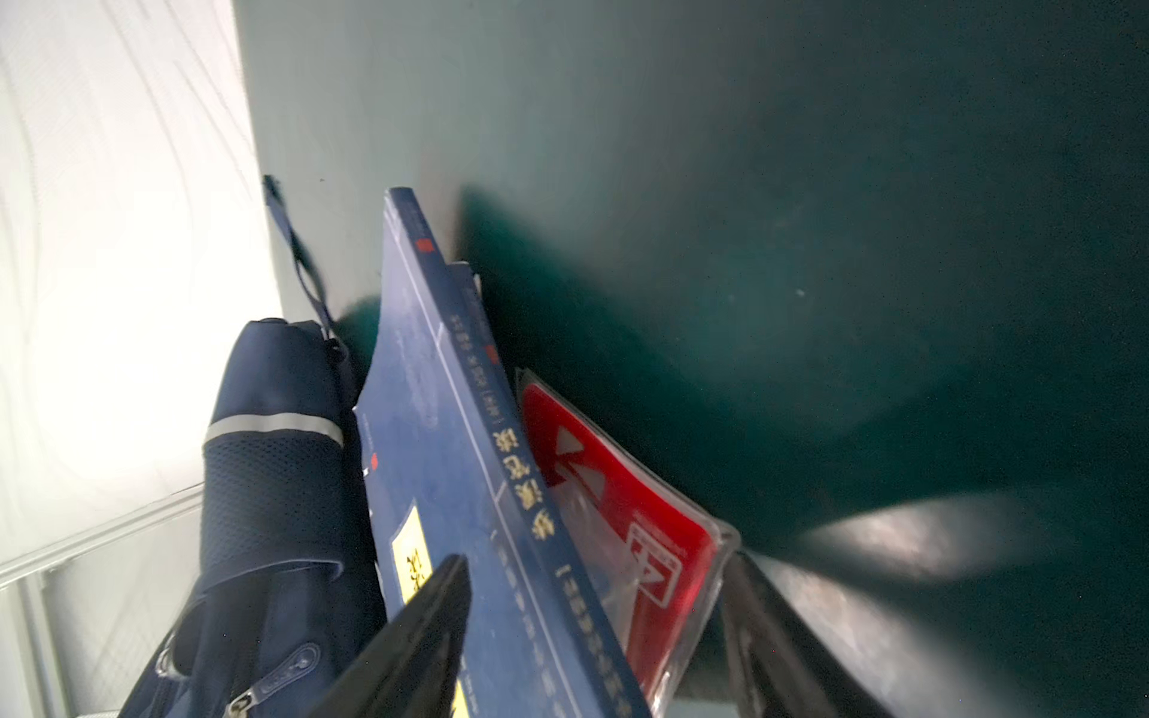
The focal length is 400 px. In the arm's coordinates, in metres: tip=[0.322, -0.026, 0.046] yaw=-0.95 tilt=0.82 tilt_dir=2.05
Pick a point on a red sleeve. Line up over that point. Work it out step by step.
Red sleeve: at (621, 497)
Going straight down, the gripper lands at: (584, 579)
Gap right in the picture ≈ -0.013 m, ignoring height (the point only appears right of the landing spot because of the viewpoint)
Gap up in the picture ≈ -0.001 m
Picture right, in the arm's axes = (cos(yaw), sin(yaw)) = (cos(-0.95), sin(-0.95)) = (0.582, -0.813)
Picture up, in the arm's axes = (-sin(yaw), cos(yaw)) = (0.813, 0.582)
Move = gap right × picture right + gap up × picture up = -0.013 × (0.582, -0.813) + (-0.001) × (0.813, 0.582) = (-0.008, 0.010) m
Target = tip + move = (0.322, -0.026) + (-0.008, 0.010) = (0.314, -0.016) m
Length of the move = √((-0.008)² + 0.010²) = 0.013 m
Lined up before moving (within 0.02 m)? 0.013 < 0.02, so yes
